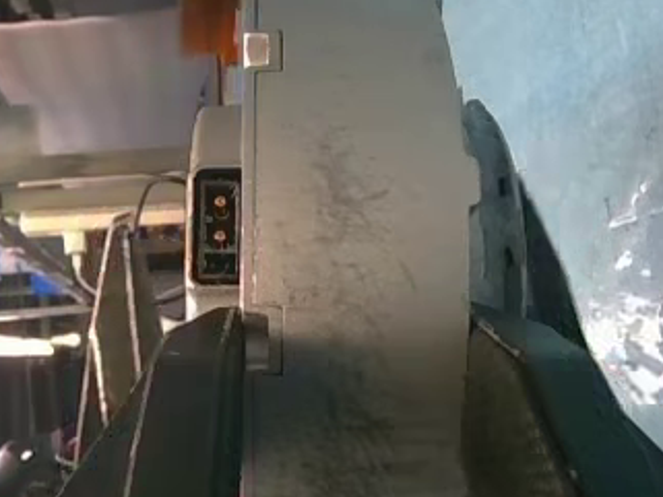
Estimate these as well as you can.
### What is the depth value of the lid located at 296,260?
About 91 mm from the camera.

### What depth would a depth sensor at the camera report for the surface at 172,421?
It's roughly 72 mm from the lens.

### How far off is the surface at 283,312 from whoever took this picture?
The depth is 91 mm.

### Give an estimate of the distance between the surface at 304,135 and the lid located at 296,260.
Best guess: 15 mm.

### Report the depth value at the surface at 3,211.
1053 mm from the camera.

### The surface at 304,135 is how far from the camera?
Maybe 95 mm.

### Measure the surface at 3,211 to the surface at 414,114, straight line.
About 1057 mm, straight-line.

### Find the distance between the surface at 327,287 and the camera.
That's 91 mm.

